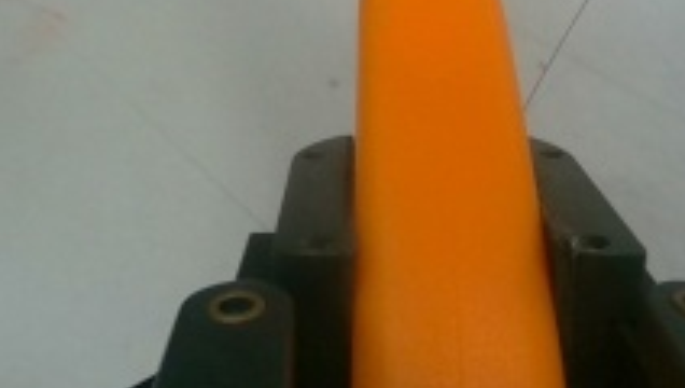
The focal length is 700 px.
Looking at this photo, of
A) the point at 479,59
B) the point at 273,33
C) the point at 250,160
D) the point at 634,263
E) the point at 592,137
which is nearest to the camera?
the point at 634,263

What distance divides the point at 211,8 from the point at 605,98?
130mm

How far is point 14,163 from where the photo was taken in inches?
8.58

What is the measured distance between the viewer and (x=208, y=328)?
0.07m

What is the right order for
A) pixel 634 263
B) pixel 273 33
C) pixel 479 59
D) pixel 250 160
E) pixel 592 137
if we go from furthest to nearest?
pixel 273 33, pixel 250 160, pixel 592 137, pixel 479 59, pixel 634 263

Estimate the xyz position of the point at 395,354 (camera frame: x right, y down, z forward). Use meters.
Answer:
(0.006, 0.017, 0.076)

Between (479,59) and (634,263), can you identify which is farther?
(479,59)

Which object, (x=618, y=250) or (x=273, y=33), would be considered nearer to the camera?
(x=618, y=250)

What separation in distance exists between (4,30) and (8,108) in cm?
3.8

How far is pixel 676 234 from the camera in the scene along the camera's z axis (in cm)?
16.2

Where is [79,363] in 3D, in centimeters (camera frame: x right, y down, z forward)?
(-6.6, 4.2, 18.0)

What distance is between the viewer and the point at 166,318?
0.18m

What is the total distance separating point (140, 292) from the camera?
0.609 feet

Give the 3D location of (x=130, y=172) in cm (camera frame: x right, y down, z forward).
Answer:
(-6.1, -0.6, 20.6)

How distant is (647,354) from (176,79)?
0.592 feet

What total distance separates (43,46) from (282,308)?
205 millimetres

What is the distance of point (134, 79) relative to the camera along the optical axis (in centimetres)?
22.5

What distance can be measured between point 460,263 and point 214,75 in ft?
0.50

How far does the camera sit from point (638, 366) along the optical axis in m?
0.07

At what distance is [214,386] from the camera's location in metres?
0.06

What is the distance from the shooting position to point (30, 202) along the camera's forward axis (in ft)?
0.69

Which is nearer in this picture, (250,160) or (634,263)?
(634,263)

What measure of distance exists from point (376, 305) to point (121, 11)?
0.20 metres
